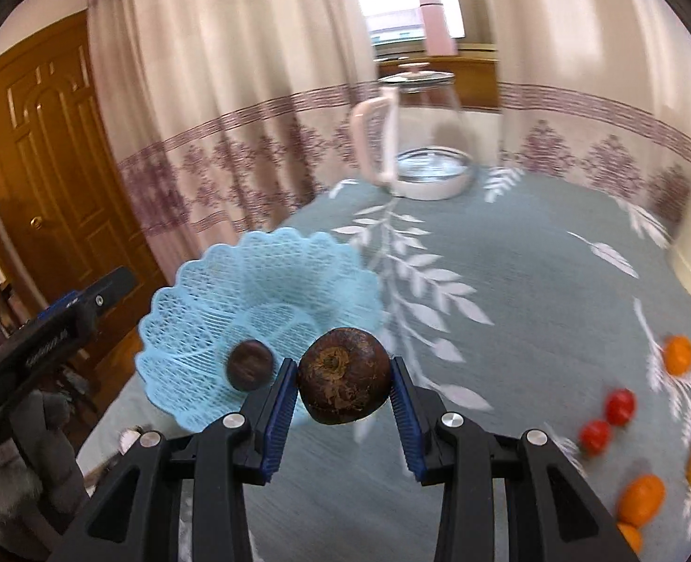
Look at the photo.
### At what distance from the camera does the spot at (252,51) appear, in centimeters? A rough figure will do. Write numbers in words.
Fifty-two centimetres.

### What depth would a depth sensor at the camera report for the spot at (568,396), in centimeters? A rough figure will do. Write numbers in words.
Sixteen centimetres.

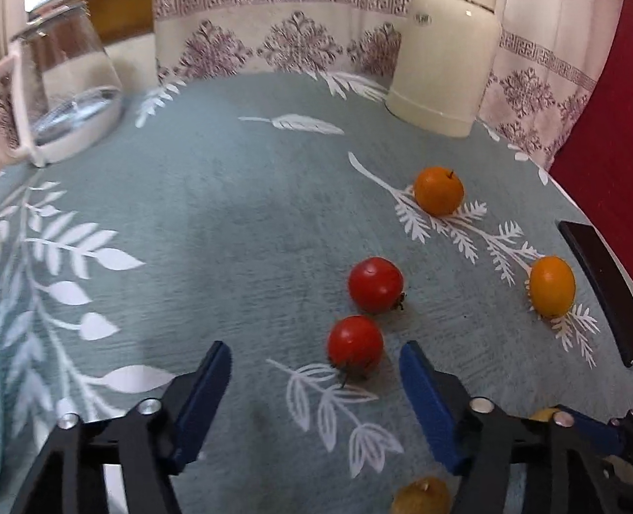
### At what distance from the camera does the spot at (299,289) appear, in centimeters? A rough figure will do. Write numbers in words.
Seventeen centimetres.

### What depth would a depth sensor at the camera report for the spot at (441,433), in centimeters? A rough figure will do. Write numbers in words.
Seven centimetres.

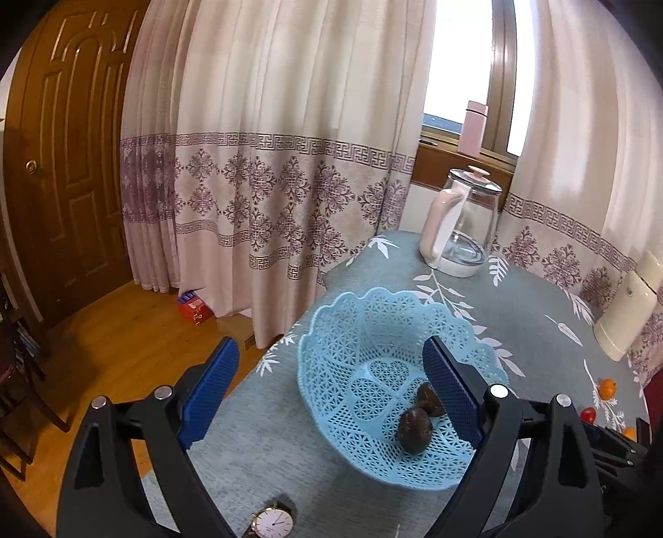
### At what distance from the camera does the spot at (156,281) appear, in centimeters? A rough figure will do. Write numbers in words.
One hundred twenty-four centimetres.

### What depth would a depth sensor at the camera report for the spot at (354,132), in centimeters? A rough figure will do. Write numbers in words.
Fifty-eight centimetres.

